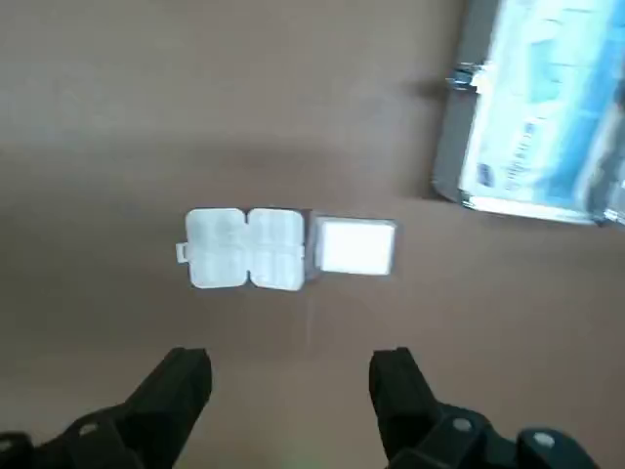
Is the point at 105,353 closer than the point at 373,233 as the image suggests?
No

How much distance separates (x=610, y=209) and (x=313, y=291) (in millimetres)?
358

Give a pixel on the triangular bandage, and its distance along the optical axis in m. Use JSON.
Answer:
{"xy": [246, 248], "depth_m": 0.516}

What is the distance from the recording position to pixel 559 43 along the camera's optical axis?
0.359 metres

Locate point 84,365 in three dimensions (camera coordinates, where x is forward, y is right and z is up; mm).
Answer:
(587, -362, -200)

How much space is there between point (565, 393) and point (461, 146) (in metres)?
0.443

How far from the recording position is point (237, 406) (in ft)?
1.965

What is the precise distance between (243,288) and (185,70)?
0.976 feet

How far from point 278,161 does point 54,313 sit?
1.351 feet

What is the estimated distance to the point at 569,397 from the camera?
0.573 meters

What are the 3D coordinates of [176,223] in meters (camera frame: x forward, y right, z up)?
(0.521, -0.192, 0.021)

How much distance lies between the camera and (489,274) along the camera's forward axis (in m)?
0.525

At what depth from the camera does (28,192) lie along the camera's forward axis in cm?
51.6

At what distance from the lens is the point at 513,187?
41.2 cm

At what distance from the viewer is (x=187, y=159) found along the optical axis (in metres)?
0.497

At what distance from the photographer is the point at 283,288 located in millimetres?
522

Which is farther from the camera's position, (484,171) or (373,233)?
(373,233)
